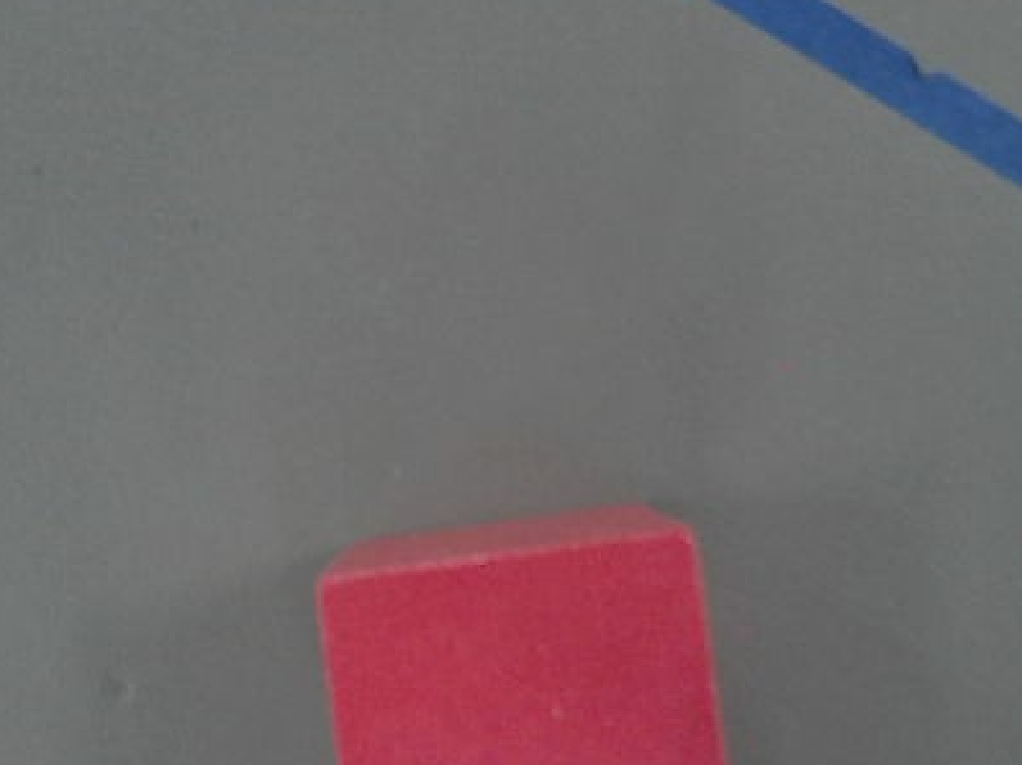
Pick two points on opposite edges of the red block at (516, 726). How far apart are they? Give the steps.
Physical span ≈ 5.0 cm
Edge pixels: (340, 750), (714, 700)
Span in the image = sqrt((714 - 340)^2 + (750 - 700)^2) = 377 px
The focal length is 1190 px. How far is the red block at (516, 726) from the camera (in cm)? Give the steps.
Distance = focal length * physical span / span in the image = 1190 * 5.0 / 377 = 15.8 cm
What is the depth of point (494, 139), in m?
0.208
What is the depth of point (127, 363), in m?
0.210
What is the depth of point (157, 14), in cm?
21.0
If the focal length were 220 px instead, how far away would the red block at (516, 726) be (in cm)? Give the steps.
Distance = focal length * physical span / span in the image = 220 * 5.0 / 377 = 2.9 cm
